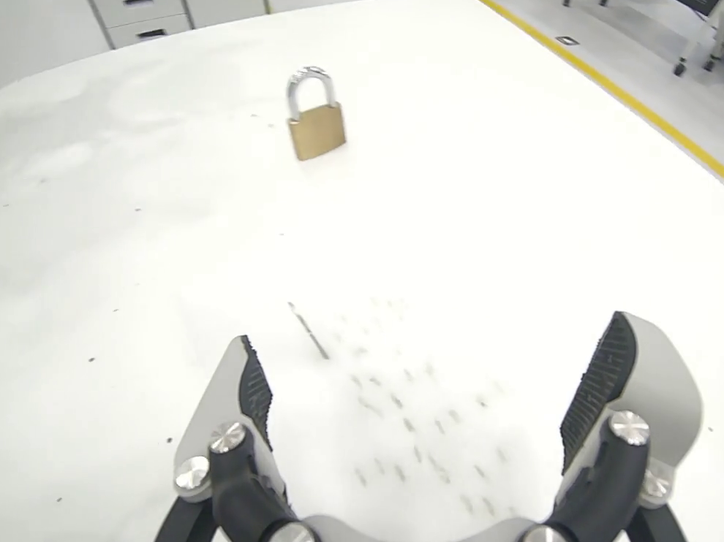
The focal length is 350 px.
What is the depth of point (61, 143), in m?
0.295
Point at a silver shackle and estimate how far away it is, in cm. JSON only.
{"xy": [304, 74], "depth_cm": 24.7}
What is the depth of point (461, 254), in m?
0.237
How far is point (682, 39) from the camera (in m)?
2.215
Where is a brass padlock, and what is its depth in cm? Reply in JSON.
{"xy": [317, 130], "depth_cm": 27.4}
